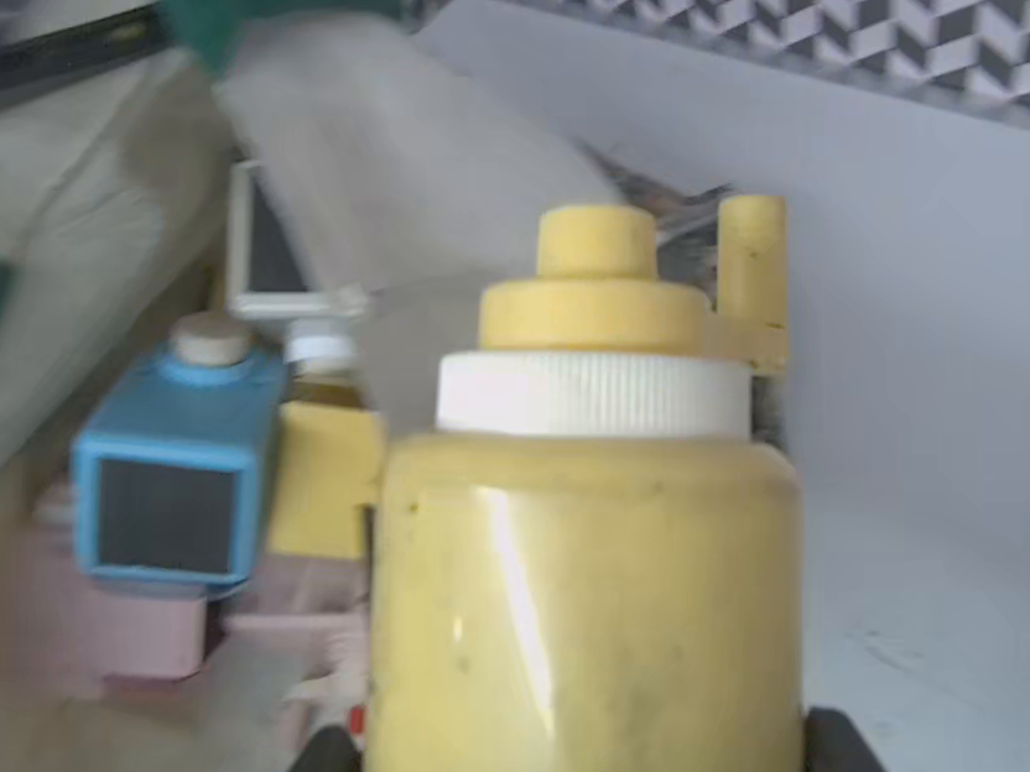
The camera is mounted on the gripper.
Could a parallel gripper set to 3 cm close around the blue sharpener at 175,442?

nope

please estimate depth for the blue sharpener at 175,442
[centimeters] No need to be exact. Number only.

26

